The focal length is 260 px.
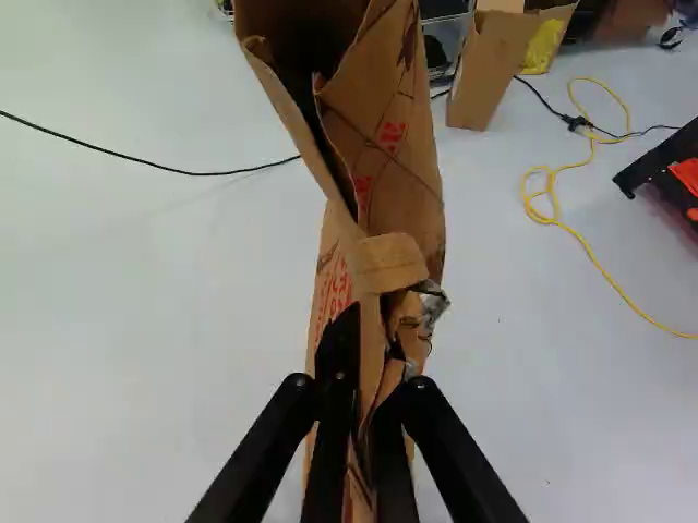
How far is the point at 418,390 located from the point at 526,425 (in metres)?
0.883

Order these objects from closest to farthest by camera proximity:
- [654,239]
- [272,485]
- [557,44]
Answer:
[272,485] → [654,239] → [557,44]

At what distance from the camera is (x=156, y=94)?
1.305m

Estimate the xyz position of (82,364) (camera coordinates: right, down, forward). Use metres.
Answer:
(-0.868, 0.288, 0.792)

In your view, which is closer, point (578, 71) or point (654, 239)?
point (654, 239)

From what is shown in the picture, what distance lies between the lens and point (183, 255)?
0.949 metres

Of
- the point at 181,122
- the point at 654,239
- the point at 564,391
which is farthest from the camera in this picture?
the point at 181,122

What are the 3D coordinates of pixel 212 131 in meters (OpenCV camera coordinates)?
(-0.684, -0.664, 1.204)

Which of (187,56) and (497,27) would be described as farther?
(187,56)

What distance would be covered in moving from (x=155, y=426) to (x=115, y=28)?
2.399 meters

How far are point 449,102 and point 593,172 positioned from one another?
0.733m

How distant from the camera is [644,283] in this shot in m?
0.952

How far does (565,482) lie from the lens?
703mm

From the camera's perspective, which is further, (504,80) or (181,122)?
(181,122)

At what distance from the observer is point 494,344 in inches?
33.47

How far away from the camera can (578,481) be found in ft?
2.309

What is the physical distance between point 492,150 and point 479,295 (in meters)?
0.734

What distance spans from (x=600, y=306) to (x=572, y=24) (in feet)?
5.704

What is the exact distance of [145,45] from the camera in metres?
1.486

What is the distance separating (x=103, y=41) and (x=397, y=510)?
102.98 inches

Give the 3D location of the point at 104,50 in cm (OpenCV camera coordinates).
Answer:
(-152.5, -133.8, 146.8)

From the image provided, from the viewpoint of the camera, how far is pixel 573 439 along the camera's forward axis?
29.34 inches

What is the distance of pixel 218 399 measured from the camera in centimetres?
76.9
